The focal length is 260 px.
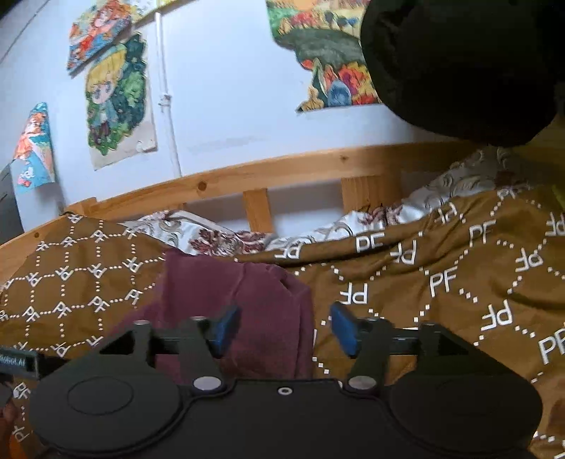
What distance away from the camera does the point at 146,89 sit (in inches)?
19.99

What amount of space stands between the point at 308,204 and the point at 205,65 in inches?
15.62

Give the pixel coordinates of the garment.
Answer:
[244,303]

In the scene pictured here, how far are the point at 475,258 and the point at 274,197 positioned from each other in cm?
38.6

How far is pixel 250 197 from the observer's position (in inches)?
19.95

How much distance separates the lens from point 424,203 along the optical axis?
0.352 meters

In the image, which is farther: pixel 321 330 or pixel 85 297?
pixel 85 297

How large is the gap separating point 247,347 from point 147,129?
1.929 ft

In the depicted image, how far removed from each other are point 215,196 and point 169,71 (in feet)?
1.135

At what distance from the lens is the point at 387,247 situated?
276 millimetres

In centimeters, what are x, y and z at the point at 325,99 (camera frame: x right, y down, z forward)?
(8.1, -29.3, 47.5)

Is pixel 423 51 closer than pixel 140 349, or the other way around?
pixel 140 349

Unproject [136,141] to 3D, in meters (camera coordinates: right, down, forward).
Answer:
(-0.379, -0.261, 0.559)

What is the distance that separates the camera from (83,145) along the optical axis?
581 millimetres

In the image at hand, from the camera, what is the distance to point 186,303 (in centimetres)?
26.6

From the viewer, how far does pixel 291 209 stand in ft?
1.748

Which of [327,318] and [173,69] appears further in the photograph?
[173,69]

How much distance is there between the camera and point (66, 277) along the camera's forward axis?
1.133 feet
